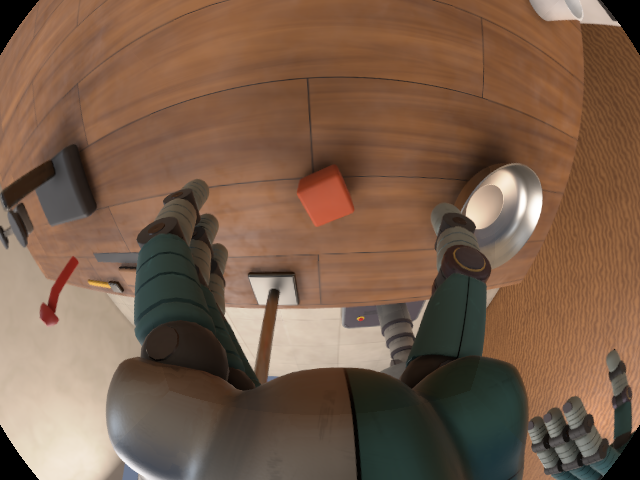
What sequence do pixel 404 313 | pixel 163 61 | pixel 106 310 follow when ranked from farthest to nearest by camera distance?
pixel 106 310, pixel 404 313, pixel 163 61

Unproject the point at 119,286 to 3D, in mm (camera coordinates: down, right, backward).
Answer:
(116, -499, -387)

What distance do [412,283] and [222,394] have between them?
0.388 metres

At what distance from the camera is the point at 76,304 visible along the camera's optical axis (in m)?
1.274

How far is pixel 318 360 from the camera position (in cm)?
232.4

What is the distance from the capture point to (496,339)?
5.322ft

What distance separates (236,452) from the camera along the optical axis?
2.4 cm

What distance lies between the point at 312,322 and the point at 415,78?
1.885 metres

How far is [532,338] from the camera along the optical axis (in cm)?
113.3

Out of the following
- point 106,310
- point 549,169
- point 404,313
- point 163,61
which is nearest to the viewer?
point 163,61

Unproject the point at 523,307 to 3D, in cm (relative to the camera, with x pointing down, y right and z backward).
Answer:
(59.5, 179.4, -131.5)

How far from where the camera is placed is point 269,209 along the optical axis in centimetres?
28.9

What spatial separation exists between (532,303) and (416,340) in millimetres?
2125

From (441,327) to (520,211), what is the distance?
335mm

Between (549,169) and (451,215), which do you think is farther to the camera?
(549,169)

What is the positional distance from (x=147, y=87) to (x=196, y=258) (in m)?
0.252

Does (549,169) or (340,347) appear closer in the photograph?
(549,169)

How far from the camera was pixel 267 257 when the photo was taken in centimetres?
33.7

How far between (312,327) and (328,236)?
1760mm

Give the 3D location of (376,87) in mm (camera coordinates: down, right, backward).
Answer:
(-168, 62, -200)

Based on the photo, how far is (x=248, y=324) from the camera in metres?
1.880

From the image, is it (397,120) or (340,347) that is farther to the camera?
(340,347)

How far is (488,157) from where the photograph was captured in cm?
23.7
